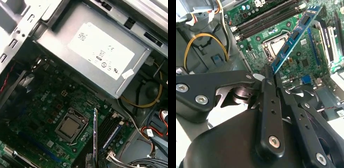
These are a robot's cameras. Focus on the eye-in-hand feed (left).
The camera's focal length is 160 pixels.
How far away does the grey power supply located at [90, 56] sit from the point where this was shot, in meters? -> approximately 0.209 meters
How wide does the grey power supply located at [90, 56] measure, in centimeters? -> approximately 7.9 centimeters
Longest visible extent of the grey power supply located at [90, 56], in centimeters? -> approximately 11.9 centimeters
